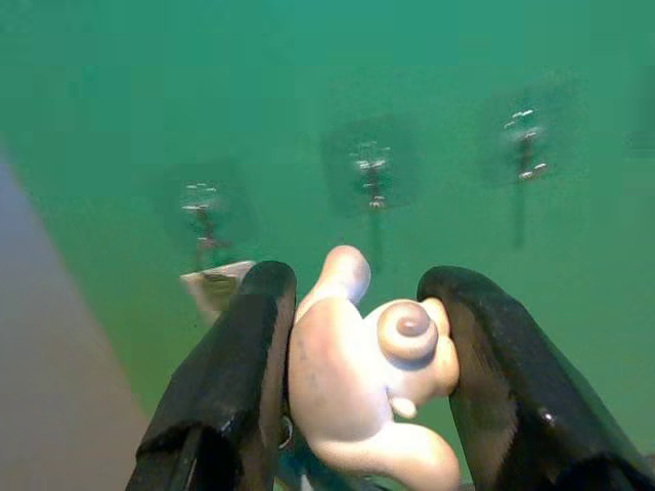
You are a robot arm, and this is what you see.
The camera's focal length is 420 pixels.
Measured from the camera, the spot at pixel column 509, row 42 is 21.5 cm away.
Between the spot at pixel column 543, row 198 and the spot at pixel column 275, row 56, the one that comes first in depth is the spot at pixel column 275, row 56.
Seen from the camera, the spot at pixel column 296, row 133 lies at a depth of 22.6 cm.
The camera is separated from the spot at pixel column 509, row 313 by 7.3 cm.
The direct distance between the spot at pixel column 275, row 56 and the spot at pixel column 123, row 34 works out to 7.3 cm.
